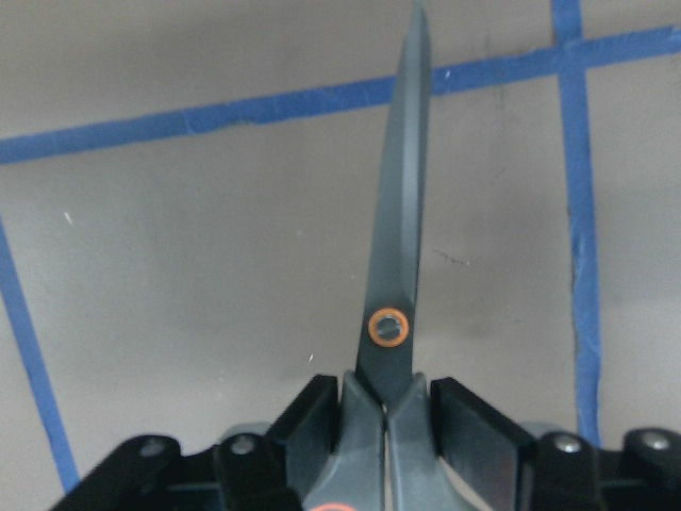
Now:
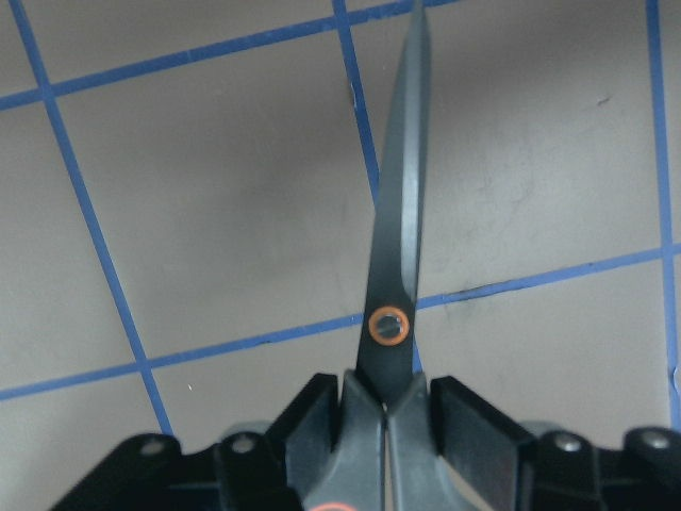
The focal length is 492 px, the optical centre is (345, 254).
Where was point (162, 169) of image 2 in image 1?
out of view
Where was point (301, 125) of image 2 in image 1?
out of view
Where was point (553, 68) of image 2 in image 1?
out of view
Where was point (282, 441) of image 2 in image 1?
on the gripper
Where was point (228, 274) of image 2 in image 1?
out of view
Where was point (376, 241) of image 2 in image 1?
moved
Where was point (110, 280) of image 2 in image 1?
out of view
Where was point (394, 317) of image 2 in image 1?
moved
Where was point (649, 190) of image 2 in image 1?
out of view
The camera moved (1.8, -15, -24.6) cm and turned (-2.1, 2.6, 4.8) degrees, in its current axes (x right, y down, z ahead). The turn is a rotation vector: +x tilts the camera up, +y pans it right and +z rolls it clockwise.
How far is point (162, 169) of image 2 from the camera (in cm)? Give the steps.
In image 1: out of view, so can't triangulate
Estimated depth ≈ 40.3 cm
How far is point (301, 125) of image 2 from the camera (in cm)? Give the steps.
In image 1: out of view, so can't triangulate
Estimated depth ≈ 39.8 cm
